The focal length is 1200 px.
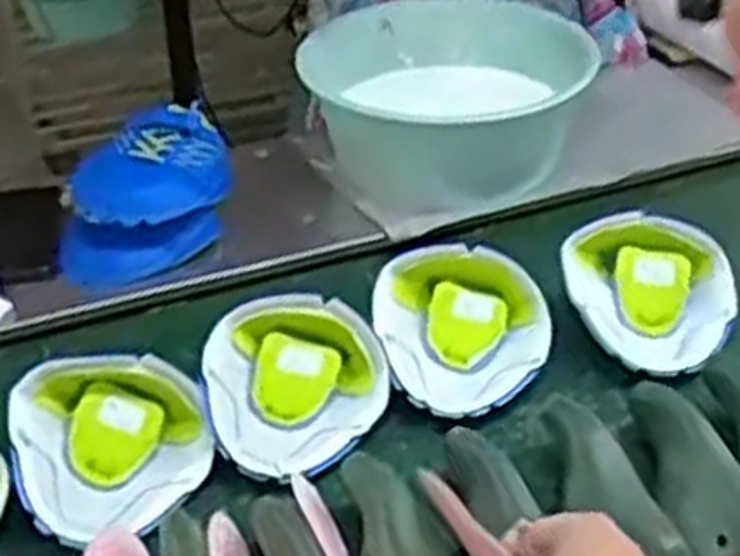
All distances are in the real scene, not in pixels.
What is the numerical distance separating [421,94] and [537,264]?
333mm

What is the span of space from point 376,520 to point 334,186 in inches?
20.95

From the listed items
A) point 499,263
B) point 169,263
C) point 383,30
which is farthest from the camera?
point 383,30

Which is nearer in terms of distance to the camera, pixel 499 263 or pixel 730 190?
pixel 499 263

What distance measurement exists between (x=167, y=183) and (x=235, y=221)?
12.4 centimetres

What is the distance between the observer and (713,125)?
1394 millimetres

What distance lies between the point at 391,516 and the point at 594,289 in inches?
13.33

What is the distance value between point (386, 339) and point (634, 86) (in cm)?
55.9

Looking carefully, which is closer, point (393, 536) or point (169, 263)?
point (393, 536)

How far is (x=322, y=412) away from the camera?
976mm

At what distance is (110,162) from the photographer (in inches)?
46.14

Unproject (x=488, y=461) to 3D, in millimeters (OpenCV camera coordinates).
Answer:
(85, 130, 860)

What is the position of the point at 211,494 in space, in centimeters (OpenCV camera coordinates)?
(-12.0, 16.3, 92.0)

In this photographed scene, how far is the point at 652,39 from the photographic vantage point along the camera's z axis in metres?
1.571

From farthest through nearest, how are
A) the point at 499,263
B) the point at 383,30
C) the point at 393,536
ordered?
the point at 383,30, the point at 499,263, the point at 393,536

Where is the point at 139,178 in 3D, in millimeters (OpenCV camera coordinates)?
(-220, -96, 1156)

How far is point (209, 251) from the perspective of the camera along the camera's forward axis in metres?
1.172

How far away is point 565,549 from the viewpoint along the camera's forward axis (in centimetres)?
61.9

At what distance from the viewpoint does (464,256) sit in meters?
1.049

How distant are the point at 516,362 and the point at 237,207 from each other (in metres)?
0.407

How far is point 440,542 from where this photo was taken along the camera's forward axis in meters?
0.818

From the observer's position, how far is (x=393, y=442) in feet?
3.131
